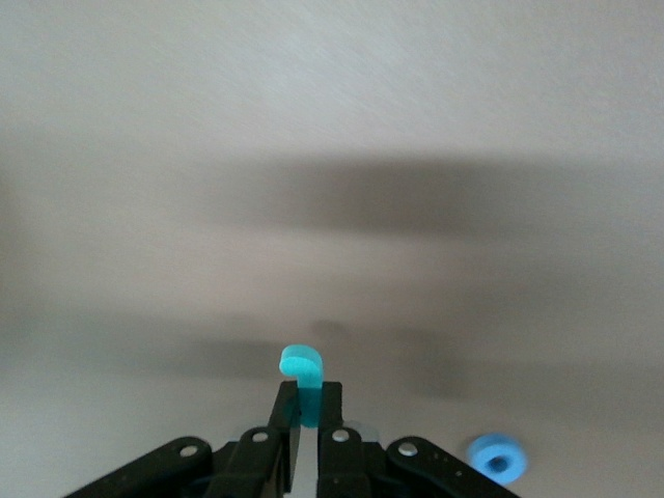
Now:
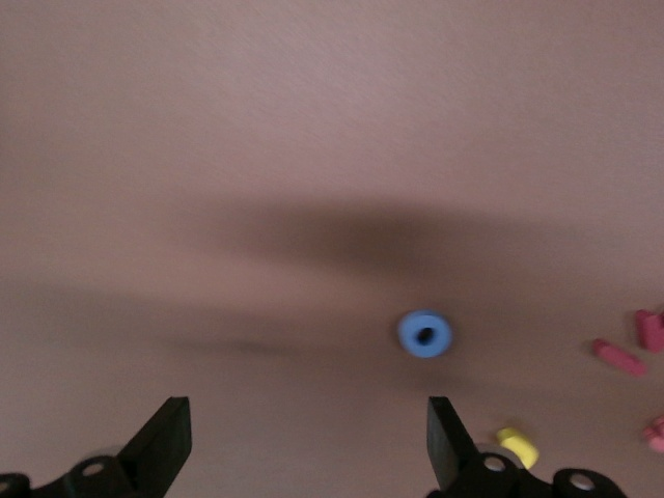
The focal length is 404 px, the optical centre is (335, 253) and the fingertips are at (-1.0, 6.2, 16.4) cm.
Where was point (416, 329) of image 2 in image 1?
[487, 459]
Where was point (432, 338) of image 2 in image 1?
[506, 466]
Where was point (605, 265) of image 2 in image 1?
out of view
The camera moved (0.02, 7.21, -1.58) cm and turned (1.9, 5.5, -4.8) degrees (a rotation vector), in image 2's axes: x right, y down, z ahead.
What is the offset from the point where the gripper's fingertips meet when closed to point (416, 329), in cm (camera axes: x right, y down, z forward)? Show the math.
Match in image 1: (487, 459)
Lens distortion: small
Corrected for the turn = (487, 459) rotated by (-1.9, -5.5, 4.8) degrees = (429, 480)
Disparity in y = 480 − 329 = 151 px
Pixels from centre = 480 − 253 = 227 px
Depth = (focal length × move down − pixels from centre × move ahead) / disparity = (404 × 7.21 − 227 × (-1.58)) / 151 = (2912.84 − (-358.66)) / 151 = 3271.5 / 151 = 21.7 cm
Right of the camera = (x − centre x) × depth / focal length = (416 − 335) × 21.7 / 404 = 4.4 cm
Down from the camera = (y − centre y) × depth / focal length = (329 − 253) × 21.7 / 404 = 4.1 cm
Offset = (right, down, depth) − fingertips = (4.4, 4.1, 21.7) − (-1.0, 6.2, 16.4) = (5.4, -2.1, 5.3) cm
Between the fingers? no
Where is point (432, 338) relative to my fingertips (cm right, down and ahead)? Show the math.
Match in image 1: (506, 466)
Lens distortion: small
Corrected for the turn = (506, 466) rotated by (-1.9, -5.5, 4.8) degrees = (446, 488)
Disparity in y = 488 − 338 = 150 px
Pixels from centre = 488 − 253 = 235 px
Depth = (focal length × move down − pixels from centre × move ahead) / disparity = (404 × 7.21 − 235 × (-1.58)) / 150 = (2912.84 − (-371.3)) / 150 = 3284.14 / 150 = 21.9 cm
Right of the camera = (x − centre x) × depth / focal length = (432 − 335) × 21.9 / 404 = 5.3 cm
Down from the camera = (y − centre y) × depth / focal length = (338 − 253) × 21.9 / 404 = 4.6 cm
Offset = (right, down, depth) − fingertips = (5.3, 4.6, 21.9) − (-1.0, 6.2, 16.4) = (6.3, -1.6, 5.5) cm
Between the fingers? no
